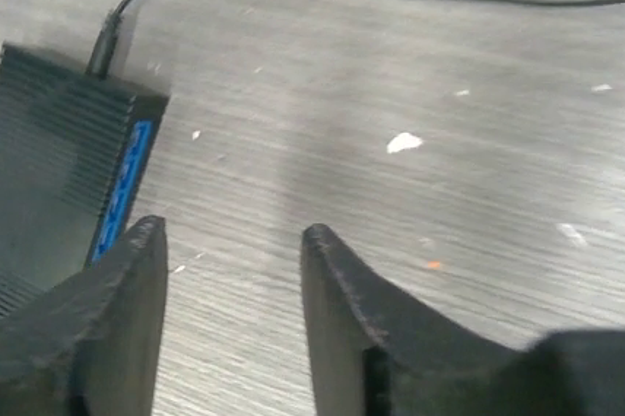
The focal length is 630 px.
- What's the along-axis gap between the gripper tips and the black power adapter near column 69, row 124, in centimetres? Leave out the unit.
= 8.8
- Left or right of the claw is the black power adapter near column 69, row 124?
= left
